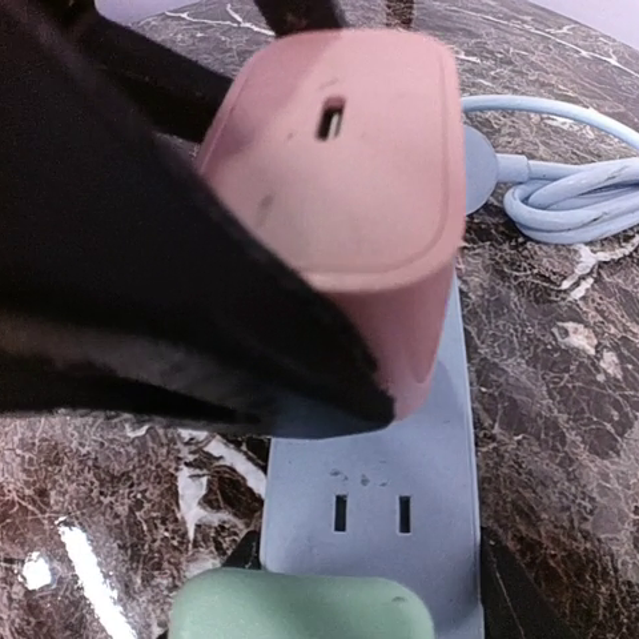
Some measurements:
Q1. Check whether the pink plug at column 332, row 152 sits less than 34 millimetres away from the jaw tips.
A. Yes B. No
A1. B

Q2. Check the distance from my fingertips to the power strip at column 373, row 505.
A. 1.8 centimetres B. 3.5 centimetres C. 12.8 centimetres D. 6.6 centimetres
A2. A

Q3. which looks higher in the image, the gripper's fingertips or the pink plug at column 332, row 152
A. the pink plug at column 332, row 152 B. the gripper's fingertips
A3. A

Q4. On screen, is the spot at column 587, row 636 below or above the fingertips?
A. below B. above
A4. A

